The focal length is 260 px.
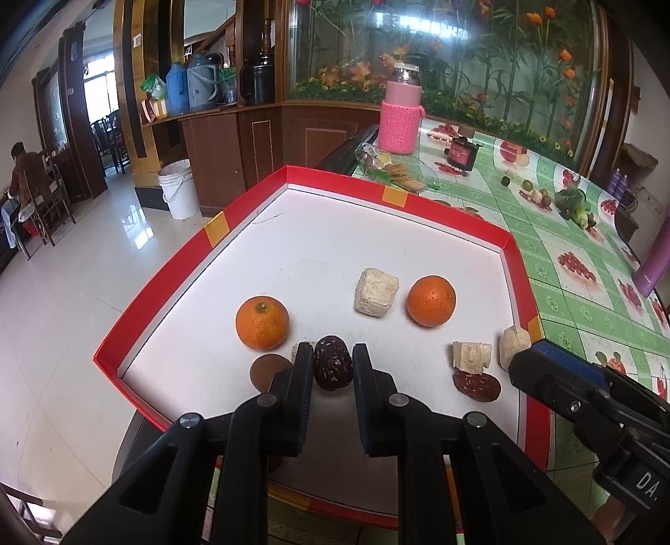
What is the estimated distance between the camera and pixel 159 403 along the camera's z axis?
0.111m

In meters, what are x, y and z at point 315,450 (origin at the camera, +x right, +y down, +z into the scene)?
(-0.008, 0.083, 0.109)

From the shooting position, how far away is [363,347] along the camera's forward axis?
4.41 inches

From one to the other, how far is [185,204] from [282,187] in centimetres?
163.6

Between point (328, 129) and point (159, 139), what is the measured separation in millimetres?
1240

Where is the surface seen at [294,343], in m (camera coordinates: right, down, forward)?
(-0.022, 0.036, 0.149)

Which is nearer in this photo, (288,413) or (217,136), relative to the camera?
(288,413)

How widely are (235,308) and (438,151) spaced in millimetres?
543

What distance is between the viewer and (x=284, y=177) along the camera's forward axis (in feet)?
0.862

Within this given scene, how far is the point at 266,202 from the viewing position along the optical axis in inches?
9.60

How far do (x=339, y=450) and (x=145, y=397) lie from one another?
4.51 inches

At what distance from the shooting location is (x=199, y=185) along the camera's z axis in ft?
4.662

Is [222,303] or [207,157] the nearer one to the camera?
[222,303]

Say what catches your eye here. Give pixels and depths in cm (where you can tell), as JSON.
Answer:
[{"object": "dark red date", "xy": [333, 363], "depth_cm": 11.0}, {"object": "red tray", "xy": [159, 289], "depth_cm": 14.2}, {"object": "orange", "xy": [262, 323], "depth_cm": 12.8}, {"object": "worktop", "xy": [586, 294]}]

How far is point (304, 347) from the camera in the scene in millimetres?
113

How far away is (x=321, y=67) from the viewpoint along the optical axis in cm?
99.1

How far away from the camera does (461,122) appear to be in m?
1.003

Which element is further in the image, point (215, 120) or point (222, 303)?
point (215, 120)
